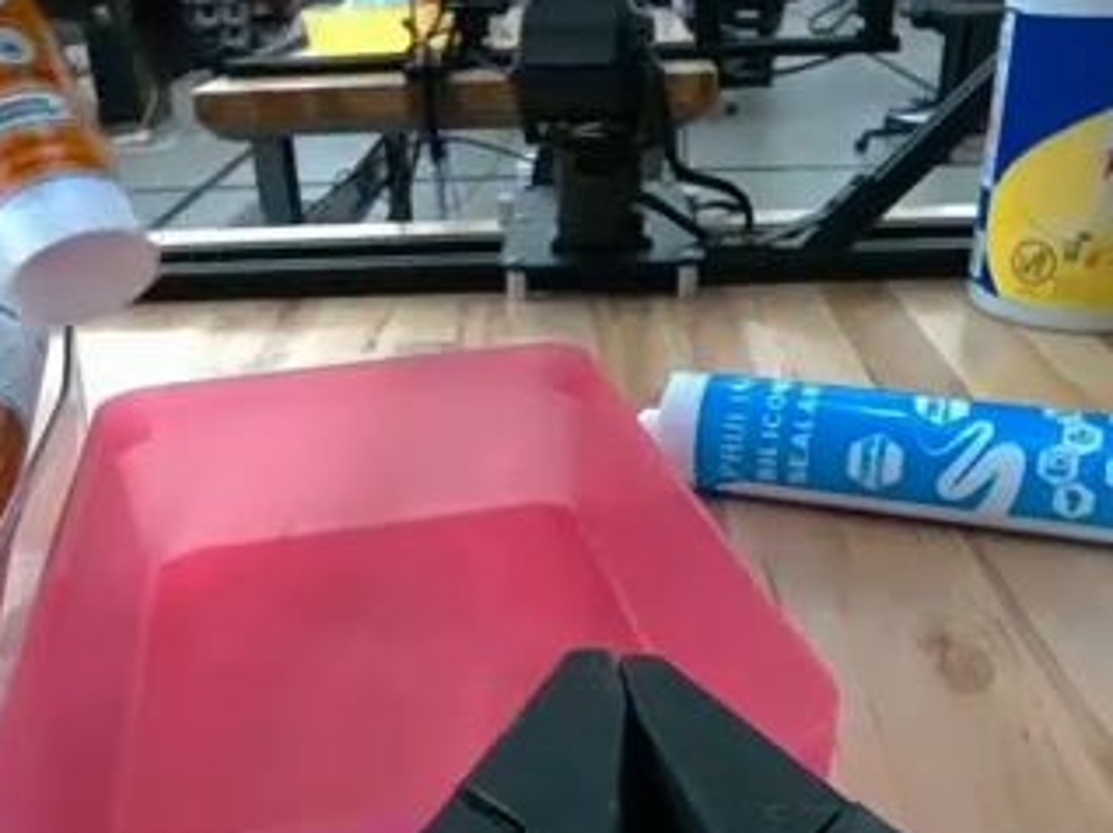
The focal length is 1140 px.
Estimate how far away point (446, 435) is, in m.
0.462
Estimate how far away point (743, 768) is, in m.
0.080
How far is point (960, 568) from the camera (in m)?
0.421
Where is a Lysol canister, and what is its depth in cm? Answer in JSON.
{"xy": [1111, 103], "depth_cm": 57.5}
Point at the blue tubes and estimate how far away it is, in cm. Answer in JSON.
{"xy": [964, 470], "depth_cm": 42.7}
